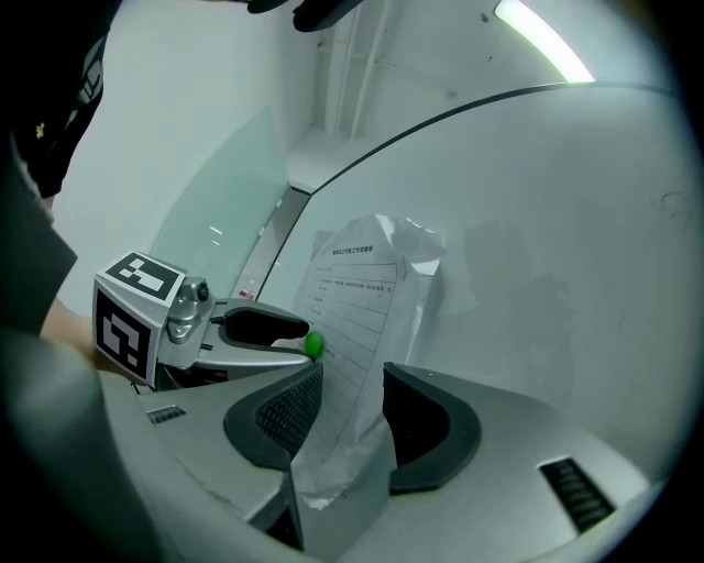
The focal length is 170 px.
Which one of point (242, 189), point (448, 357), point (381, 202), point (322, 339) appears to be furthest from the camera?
point (242, 189)

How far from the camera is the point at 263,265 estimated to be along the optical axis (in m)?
1.885

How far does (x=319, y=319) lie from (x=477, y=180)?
225 mm

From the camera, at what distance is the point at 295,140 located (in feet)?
5.654

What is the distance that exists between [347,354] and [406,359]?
6.0 cm

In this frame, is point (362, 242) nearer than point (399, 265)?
No

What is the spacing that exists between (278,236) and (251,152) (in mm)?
998

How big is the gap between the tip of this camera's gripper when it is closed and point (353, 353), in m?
0.036

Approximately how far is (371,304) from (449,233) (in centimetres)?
9.0

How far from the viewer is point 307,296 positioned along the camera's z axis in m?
0.240

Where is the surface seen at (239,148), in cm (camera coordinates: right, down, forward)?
(-80.4, -93.2, 86.3)

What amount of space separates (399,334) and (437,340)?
0.027 m

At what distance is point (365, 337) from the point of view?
0.138m

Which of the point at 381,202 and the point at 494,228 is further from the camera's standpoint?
the point at 381,202

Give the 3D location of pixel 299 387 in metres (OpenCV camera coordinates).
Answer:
(-0.026, 0.053, 0.071)

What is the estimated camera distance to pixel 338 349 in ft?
0.507

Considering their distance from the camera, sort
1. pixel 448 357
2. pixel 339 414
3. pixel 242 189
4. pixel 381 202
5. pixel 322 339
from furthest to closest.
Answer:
pixel 242 189, pixel 381 202, pixel 322 339, pixel 339 414, pixel 448 357

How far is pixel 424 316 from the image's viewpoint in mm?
110

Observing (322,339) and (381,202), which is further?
(381,202)

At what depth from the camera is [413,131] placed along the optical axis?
0.856 feet

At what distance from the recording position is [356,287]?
0.561ft

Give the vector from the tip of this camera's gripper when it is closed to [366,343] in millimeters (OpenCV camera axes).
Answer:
(19, 0, 27)

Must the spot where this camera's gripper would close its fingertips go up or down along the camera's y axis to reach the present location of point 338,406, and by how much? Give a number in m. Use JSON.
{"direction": "down", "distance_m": 0.057}

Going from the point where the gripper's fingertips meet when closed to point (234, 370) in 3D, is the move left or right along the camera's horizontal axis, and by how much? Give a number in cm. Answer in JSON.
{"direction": "left", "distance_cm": 8.4}

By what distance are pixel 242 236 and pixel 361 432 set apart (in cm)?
154.0

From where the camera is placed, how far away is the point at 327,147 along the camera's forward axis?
1.845 metres

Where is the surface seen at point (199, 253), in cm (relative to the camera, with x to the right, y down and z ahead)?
(-100.1, -17.3, 85.8)
